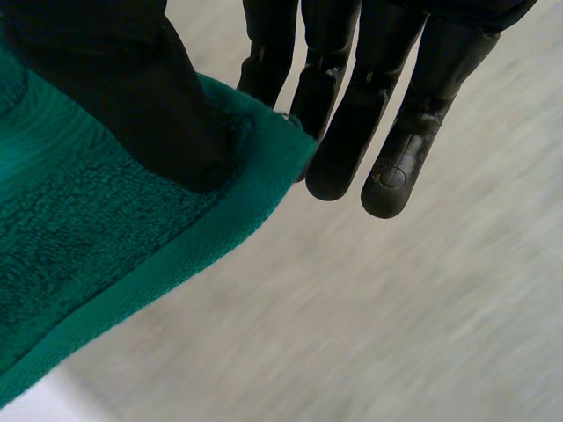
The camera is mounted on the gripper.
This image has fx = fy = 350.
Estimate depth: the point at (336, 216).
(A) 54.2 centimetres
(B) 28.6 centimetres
A

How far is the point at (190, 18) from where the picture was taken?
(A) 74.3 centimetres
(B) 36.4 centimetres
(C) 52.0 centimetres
C

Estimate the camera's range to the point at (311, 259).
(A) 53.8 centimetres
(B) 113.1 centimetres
A

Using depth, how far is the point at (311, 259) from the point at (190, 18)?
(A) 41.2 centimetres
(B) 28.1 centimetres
A

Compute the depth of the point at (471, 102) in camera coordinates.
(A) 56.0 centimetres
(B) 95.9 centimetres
A

